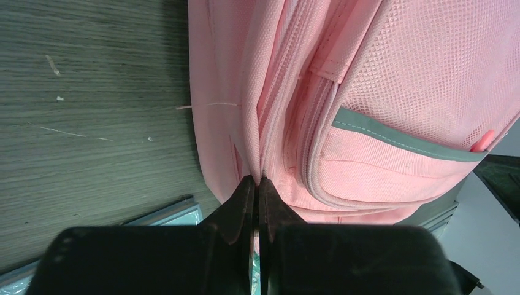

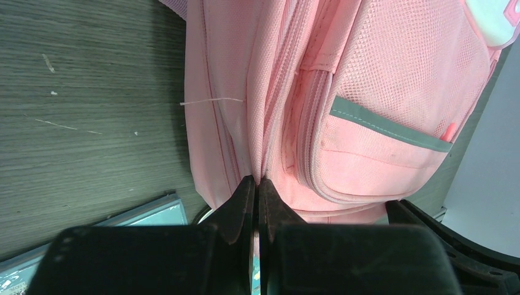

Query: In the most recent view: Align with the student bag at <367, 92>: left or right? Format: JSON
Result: {"estimate": "right"}
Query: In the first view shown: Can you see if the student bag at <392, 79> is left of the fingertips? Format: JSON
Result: {"estimate": false}
